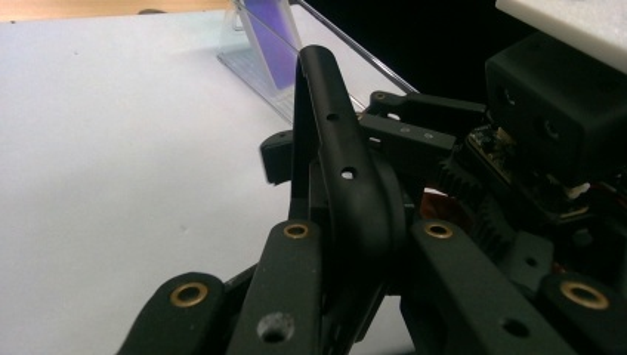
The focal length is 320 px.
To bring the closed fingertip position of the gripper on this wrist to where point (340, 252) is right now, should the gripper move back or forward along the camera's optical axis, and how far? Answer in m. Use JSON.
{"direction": "back", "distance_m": 0.041}

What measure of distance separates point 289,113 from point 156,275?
0.215 meters

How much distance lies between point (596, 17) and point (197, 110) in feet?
0.950

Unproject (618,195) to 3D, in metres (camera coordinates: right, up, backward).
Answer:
(0.091, -0.005, -0.095)

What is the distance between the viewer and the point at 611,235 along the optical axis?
0.094m

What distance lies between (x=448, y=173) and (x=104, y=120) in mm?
261

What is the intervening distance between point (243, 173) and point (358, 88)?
0.786ft

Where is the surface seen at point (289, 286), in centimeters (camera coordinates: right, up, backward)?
(-0.4, -2.0, -5.8)

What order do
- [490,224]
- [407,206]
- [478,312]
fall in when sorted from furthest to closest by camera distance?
[490,224]
[407,206]
[478,312]

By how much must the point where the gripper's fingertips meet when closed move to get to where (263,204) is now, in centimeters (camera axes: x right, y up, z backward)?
(-5.1, -2.1, -15.5)

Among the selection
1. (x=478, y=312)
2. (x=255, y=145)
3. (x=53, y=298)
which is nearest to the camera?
(x=478, y=312)

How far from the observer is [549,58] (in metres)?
0.091

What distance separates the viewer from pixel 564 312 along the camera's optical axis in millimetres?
53

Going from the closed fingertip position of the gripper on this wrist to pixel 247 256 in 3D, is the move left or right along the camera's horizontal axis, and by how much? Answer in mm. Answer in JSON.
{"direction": "left", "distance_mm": 58}

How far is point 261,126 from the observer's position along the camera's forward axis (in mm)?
324

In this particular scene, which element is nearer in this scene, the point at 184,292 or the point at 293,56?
the point at 184,292

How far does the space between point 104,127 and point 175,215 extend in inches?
3.77

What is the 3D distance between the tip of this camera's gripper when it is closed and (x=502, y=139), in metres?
0.060

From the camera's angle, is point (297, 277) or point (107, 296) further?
point (107, 296)

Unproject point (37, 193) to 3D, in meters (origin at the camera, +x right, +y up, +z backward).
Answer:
(-0.176, -0.010, -0.203)

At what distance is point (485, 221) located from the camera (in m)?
0.107

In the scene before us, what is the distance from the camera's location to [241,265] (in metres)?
0.228

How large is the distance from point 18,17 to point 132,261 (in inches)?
11.68

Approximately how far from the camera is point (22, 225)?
0.621 ft

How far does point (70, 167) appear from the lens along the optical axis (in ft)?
0.726

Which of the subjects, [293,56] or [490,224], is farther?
[293,56]

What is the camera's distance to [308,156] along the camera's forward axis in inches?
5.06
